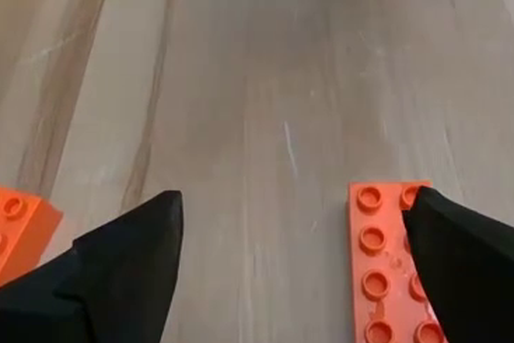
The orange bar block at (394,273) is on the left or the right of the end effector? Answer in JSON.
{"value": "right"}

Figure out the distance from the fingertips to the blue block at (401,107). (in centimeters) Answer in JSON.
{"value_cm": null}

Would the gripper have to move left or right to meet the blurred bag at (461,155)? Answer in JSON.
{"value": null}

